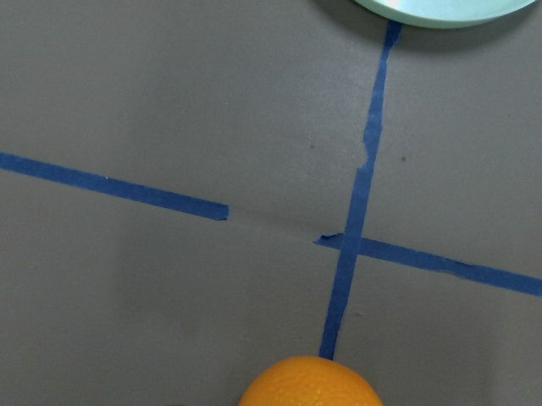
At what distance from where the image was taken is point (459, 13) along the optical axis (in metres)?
0.244

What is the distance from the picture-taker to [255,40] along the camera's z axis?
0.249 metres

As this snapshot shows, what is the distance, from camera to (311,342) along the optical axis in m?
0.215

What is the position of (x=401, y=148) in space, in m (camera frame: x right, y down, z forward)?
(0.078, -0.032, 0.237)

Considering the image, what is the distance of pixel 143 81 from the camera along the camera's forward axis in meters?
0.242

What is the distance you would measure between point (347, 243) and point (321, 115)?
79 mm

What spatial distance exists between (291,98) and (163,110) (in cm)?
7.9

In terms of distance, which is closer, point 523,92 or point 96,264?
point 96,264

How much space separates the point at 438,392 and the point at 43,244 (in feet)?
0.766

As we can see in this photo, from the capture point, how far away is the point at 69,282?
21.8 cm

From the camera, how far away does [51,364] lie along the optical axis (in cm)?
21.0

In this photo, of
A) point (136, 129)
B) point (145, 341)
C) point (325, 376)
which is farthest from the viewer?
point (136, 129)

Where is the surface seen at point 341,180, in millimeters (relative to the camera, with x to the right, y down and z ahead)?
(41, -13, 232)

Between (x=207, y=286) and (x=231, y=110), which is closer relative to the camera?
(x=207, y=286)

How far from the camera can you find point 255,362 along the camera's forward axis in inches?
8.34

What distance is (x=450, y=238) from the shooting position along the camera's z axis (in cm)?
22.7

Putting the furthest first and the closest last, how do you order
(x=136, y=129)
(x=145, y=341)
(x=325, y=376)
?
1. (x=136, y=129)
2. (x=145, y=341)
3. (x=325, y=376)

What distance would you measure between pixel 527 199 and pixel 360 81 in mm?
122

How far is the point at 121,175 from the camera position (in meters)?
0.230

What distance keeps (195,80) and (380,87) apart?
11.5 cm

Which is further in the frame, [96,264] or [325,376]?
[96,264]

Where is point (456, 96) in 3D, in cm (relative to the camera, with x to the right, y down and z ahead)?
(11.5, -6.6, 24.4)

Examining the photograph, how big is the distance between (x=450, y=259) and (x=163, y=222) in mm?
166
